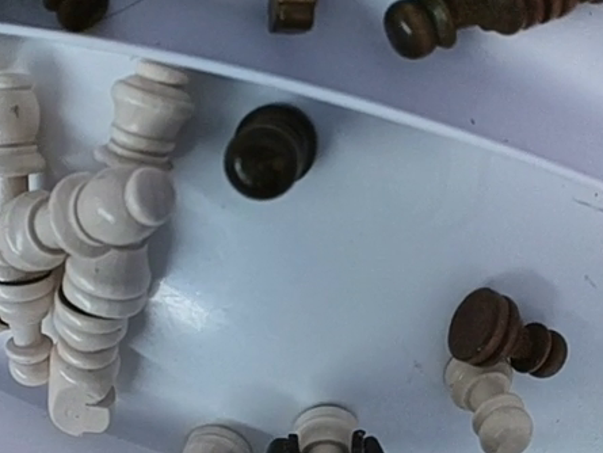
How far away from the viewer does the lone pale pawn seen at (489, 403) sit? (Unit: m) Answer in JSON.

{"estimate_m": 0.081}

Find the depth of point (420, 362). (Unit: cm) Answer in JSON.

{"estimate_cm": 10.0}

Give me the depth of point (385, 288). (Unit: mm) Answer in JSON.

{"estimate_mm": 95}

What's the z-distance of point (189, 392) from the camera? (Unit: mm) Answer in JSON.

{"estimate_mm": 105}

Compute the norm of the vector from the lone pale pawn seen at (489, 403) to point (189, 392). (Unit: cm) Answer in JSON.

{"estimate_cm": 6.9}

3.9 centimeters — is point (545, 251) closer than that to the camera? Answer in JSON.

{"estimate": false}

